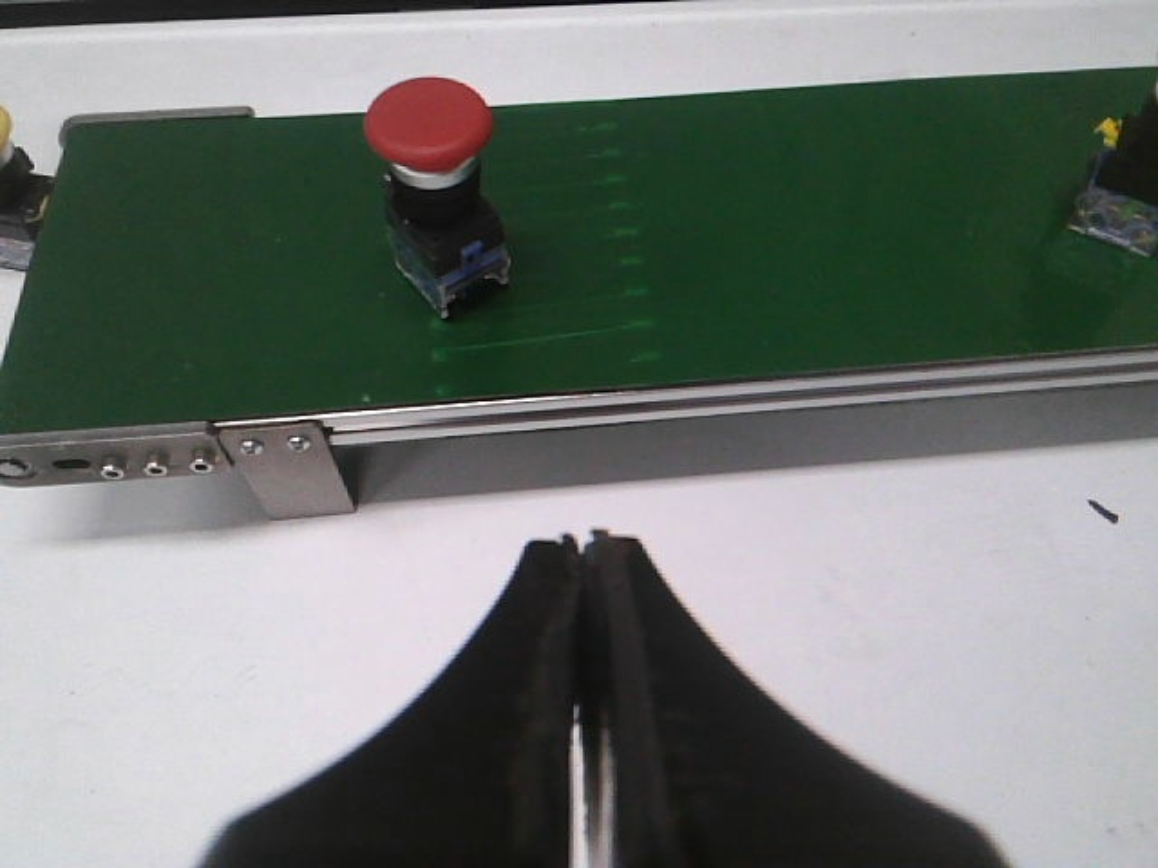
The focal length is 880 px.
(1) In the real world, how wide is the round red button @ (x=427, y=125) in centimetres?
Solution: About 3.8 cm
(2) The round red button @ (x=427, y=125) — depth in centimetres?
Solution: About 26.8 cm
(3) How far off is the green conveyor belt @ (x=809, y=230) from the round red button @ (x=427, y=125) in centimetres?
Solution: About 15.8 cm
